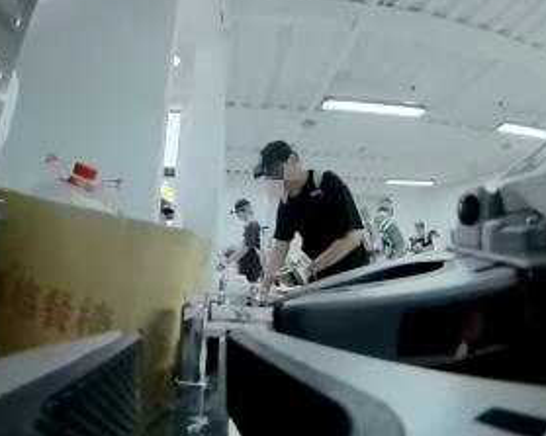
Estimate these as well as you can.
Question: Any idea how far the spot at pixel (421, 200) is from the spot at pixel (239, 26)?
1) 12.9 feet
2) 8.0 feet
3) 34.2 feet
4) 21.1 feet
Answer: 1

Question: What's the camera depth reading for the spot at pixel (421, 200)?
1) 28.9 feet
2) 15.6 feet
Answer: 2

Question: What's the distance from my viewpoint to the spot at pixel (161, 266)?
1) 2.6 feet
2) 1.8 feet
3) 1.2 feet
Answer: 2

Question: How far away from the viewer does the spot at pixel (69, 94) sit?
1) 1.6 feet
2) 3.2 feet
Answer: 2

Question: Guess how far the spot at pixel (102, 14) is from the lens.
1) 3.4 feet
2) 6.3 feet
3) 1.9 feet
Answer: 1

